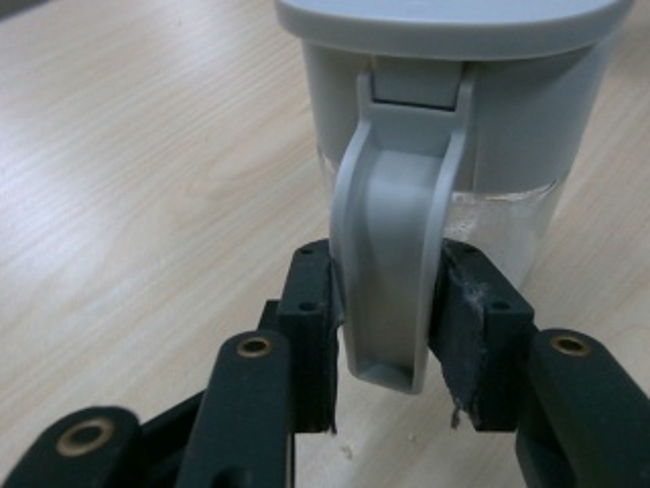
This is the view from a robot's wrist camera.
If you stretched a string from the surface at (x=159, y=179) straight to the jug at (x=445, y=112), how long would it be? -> That's roughly 19.6 centimeters.
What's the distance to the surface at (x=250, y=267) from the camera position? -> Looks like 19.1 centimeters.
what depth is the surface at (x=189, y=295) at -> 18.5 centimeters or so.
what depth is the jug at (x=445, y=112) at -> Roughly 7.1 centimeters from the viewpoint.
